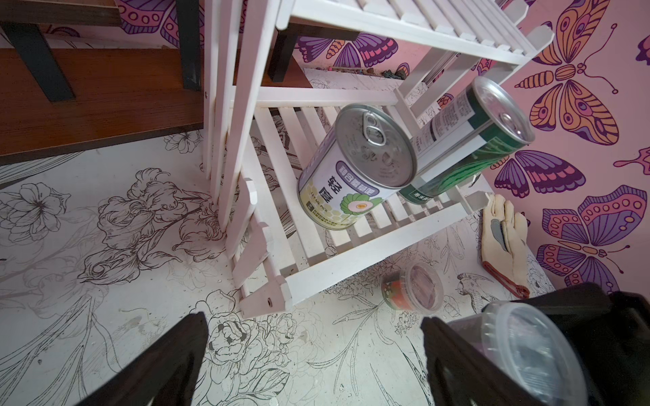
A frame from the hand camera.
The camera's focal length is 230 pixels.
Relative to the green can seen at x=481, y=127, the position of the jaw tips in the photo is lower.
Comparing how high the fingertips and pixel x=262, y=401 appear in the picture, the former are higher.
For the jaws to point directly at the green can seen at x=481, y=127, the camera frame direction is up.
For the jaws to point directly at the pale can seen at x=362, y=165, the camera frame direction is up.
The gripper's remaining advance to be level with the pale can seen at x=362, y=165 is 0.091 m.
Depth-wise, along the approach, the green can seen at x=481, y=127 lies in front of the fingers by 0.140 m.
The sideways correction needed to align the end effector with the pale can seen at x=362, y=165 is 0.034 m to the right.
